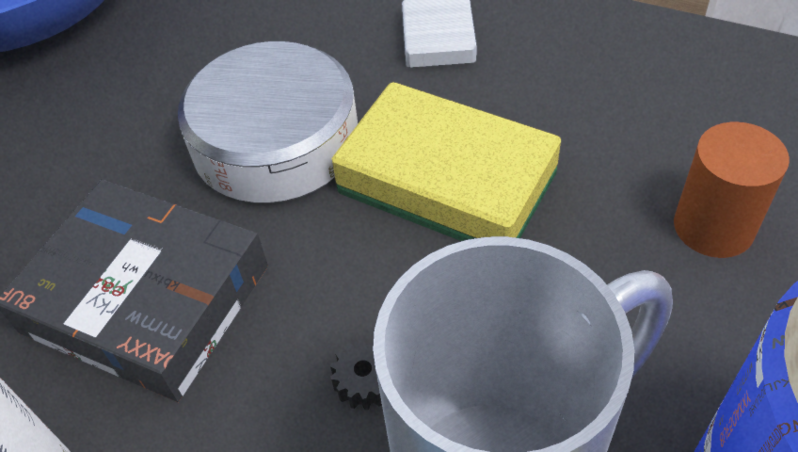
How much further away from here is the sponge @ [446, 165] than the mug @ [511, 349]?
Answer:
About 8.6 centimetres.
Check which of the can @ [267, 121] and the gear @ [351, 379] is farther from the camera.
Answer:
The can.
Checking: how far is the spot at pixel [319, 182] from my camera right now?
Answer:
About 39.2 centimetres.
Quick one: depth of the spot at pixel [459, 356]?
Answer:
About 28.7 centimetres.
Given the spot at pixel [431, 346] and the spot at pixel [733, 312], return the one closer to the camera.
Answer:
The spot at pixel [431, 346].
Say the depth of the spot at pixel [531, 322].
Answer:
About 26.7 centimetres.
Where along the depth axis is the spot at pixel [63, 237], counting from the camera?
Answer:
About 35.8 centimetres.
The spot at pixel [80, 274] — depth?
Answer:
About 34.5 centimetres.
